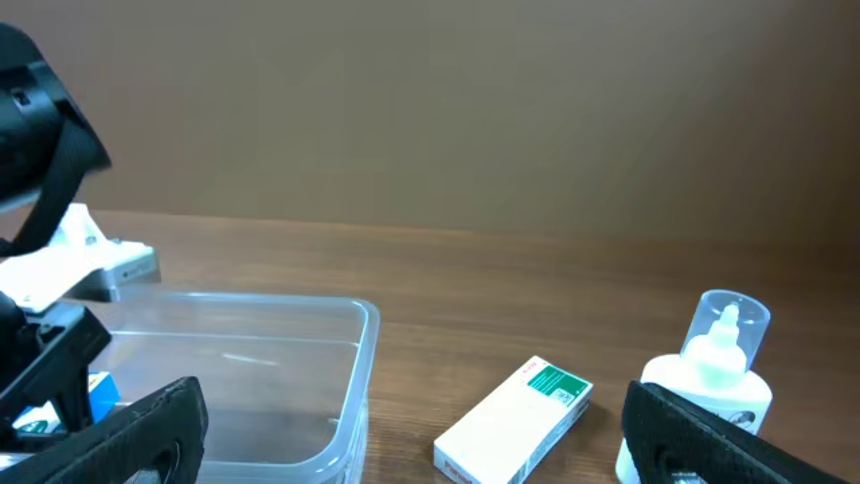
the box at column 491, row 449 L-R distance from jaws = right by 4 cm
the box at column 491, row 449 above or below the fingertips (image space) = below
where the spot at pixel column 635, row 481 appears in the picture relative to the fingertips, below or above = below
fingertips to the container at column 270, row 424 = left by 11 cm / down by 18 cm / forward by 16 cm
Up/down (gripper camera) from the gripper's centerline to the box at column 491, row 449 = down
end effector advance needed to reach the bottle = 10 cm
